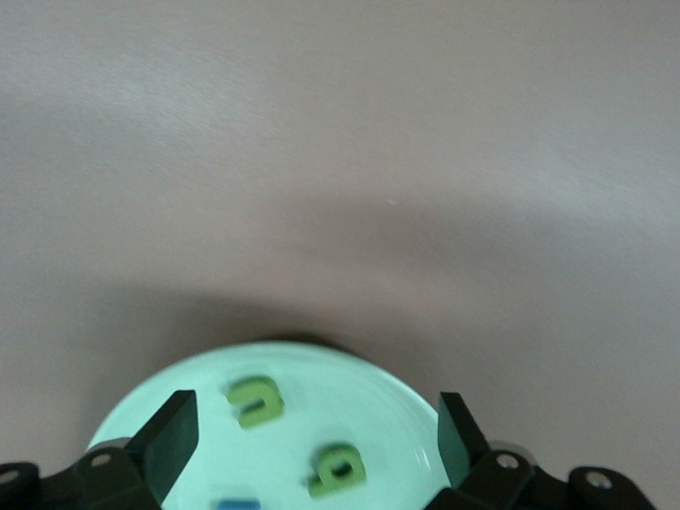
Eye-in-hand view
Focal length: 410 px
The distance from the camera to the spot at pixel (507, 188) is 20.4cm.
Relative to the camera, the spot at pixel (5, 321) sits at a depth of 20.8cm.
In terms of distance to the camera, between the spot at pixel (597, 435) and the spot at pixel (656, 176) the larger belongs to the spot at pixel (597, 435).
Straight-line distance, the spot at pixel (222, 455) to the spot at pixel (390, 289): 13.0cm.
The spot at pixel (287, 371) is at a depth of 21.4cm.
